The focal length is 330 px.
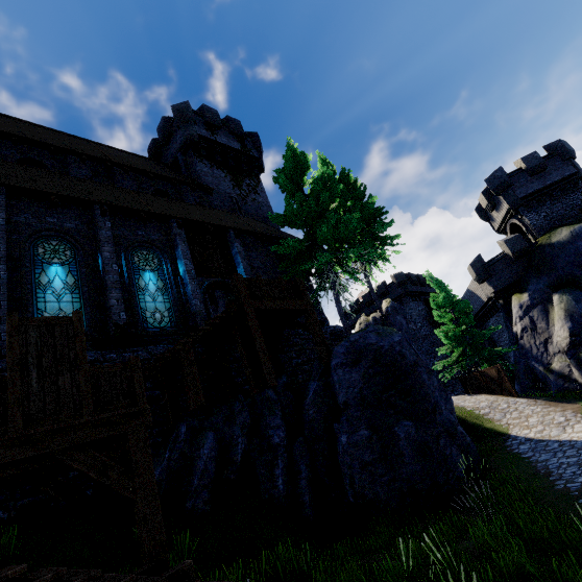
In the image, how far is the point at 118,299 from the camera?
11723 millimetres

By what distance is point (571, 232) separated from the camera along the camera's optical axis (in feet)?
75.8

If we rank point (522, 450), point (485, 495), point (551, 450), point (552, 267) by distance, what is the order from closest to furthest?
point (485, 495)
point (551, 450)
point (522, 450)
point (552, 267)

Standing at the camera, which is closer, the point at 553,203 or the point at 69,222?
the point at 69,222

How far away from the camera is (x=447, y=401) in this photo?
41.0 feet

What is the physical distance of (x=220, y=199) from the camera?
23636 millimetres

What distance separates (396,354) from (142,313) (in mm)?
9478

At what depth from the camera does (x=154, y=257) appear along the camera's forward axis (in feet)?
46.5

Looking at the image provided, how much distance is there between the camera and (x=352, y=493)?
11048 mm

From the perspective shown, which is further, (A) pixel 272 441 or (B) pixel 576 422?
(B) pixel 576 422

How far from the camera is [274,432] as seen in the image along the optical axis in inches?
433

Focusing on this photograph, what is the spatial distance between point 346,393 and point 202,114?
24.6 m

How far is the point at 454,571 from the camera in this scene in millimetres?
5813

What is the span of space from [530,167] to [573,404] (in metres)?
20.5

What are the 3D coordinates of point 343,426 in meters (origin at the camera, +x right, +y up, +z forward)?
(1.82, -4.63, 11.31)

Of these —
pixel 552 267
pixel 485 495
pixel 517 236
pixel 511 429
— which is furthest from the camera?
pixel 517 236

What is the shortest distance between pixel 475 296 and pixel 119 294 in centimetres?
3281

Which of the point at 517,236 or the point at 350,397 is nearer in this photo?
the point at 350,397

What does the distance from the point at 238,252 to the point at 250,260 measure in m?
1.12

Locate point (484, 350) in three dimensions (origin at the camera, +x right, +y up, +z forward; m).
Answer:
(14.03, -4.34, 23.50)

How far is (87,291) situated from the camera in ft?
38.3

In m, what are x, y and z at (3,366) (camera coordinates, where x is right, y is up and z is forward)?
(-7.29, -1.93, 8.81)

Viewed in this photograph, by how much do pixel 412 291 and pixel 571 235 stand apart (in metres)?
21.1
